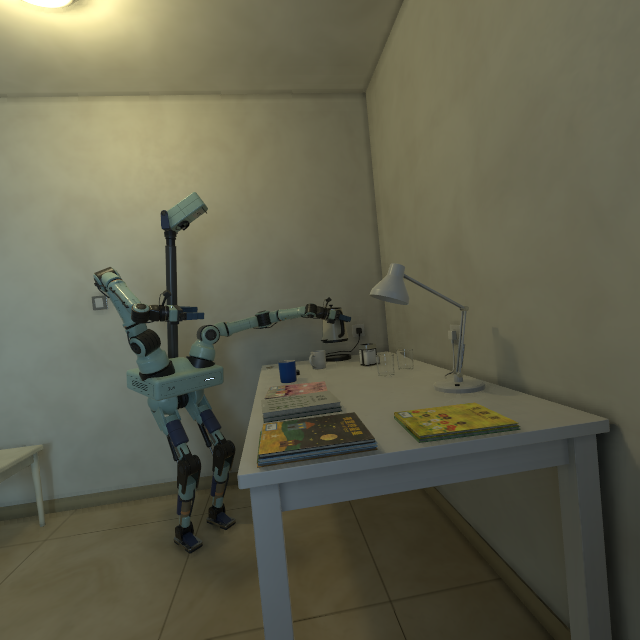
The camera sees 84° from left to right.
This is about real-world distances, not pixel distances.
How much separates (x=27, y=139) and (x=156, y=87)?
2.714 ft

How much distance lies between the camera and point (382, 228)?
2309 millimetres

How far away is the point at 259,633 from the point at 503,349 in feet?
4.15

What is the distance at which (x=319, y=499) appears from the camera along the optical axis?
0.77 metres

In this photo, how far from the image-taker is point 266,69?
2069 millimetres

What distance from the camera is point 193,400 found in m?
1.85

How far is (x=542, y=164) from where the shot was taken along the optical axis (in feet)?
3.14

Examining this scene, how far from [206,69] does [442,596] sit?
2.76m

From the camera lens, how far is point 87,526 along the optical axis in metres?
1.96

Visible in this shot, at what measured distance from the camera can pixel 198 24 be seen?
5.619ft

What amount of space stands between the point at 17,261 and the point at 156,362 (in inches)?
49.86

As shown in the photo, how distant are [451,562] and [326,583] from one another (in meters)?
0.51

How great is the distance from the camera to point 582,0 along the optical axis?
80.0cm

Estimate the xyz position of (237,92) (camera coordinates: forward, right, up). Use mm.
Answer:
(2253, -525, 1448)

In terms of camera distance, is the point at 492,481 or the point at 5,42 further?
the point at 5,42

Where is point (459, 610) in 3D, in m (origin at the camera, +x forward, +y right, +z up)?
(1.209, 0.477, -0.993)

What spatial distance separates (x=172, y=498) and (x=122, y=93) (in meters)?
2.50

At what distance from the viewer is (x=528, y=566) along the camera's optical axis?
1180mm

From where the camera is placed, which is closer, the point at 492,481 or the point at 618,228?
the point at 618,228

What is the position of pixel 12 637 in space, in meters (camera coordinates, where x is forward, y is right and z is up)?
(1.273, -1.106, -1.141)

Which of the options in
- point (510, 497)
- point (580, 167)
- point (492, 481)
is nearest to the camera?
point (580, 167)

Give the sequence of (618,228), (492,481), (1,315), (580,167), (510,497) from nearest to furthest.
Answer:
1. (618,228)
2. (580,167)
3. (510,497)
4. (492,481)
5. (1,315)

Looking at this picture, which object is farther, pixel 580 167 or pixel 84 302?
pixel 84 302
